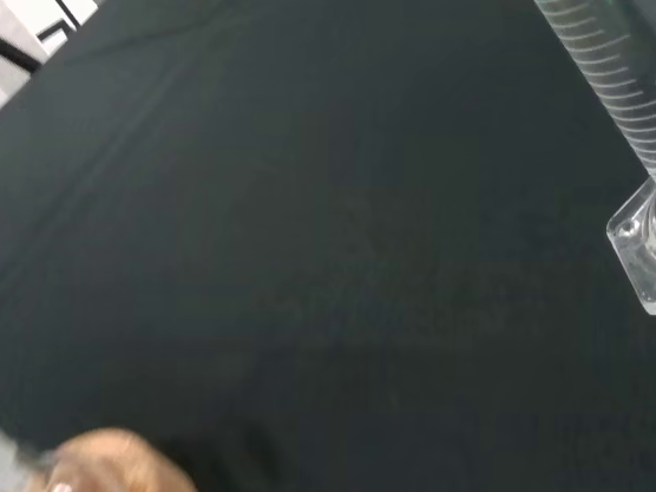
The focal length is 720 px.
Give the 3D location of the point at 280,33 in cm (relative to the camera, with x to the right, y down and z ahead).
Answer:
(-3.7, -16.4, 55.5)

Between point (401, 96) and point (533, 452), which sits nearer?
point (533, 452)

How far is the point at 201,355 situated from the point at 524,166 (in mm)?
174

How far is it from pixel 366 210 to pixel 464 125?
7.0 cm

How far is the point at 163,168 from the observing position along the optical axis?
19.07 inches

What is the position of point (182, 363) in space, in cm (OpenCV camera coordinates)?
(-6.8, 5.6, 34.0)

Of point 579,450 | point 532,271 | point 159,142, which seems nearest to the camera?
point 579,450

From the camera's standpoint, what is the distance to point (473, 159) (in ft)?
1.151

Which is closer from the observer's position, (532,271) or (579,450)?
(579,450)

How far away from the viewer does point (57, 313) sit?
416 millimetres

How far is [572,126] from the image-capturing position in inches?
13.24

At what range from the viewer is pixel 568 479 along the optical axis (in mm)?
226

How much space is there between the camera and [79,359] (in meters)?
0.376

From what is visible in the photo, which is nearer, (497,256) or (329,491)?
(329,491)

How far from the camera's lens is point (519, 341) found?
0.880ft

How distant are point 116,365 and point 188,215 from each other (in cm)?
10.6

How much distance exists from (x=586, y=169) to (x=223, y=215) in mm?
199

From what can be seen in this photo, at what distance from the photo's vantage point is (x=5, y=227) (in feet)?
1.722

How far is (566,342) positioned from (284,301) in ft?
0.436

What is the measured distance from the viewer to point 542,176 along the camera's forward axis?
1.059 ft

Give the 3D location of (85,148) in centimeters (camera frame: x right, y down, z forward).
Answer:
(-18.8, -7.6, 56.3)

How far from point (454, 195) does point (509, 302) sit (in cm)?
7.4

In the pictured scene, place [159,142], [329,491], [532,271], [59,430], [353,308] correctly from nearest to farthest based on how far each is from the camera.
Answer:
1. [329,491]
2. [532,271]
3. [353,308]
4. [59,430]
5. [159,142]
